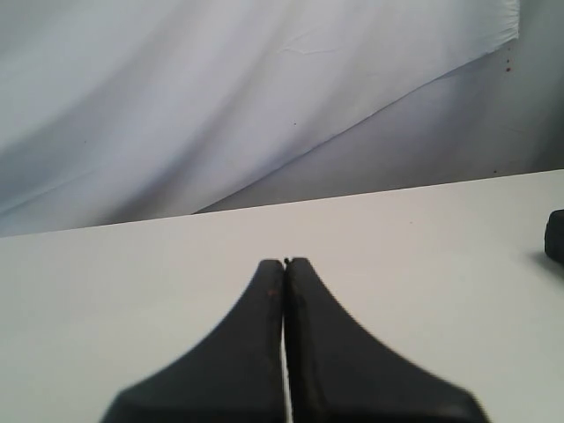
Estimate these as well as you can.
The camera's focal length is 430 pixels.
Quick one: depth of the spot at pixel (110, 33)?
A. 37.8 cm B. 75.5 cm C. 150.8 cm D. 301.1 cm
B.
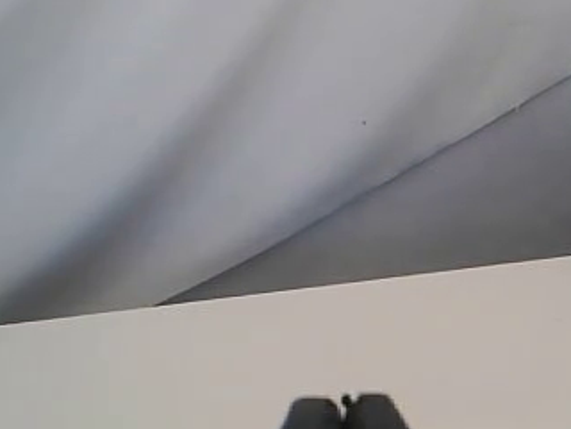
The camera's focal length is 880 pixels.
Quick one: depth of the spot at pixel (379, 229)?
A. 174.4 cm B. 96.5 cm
B.
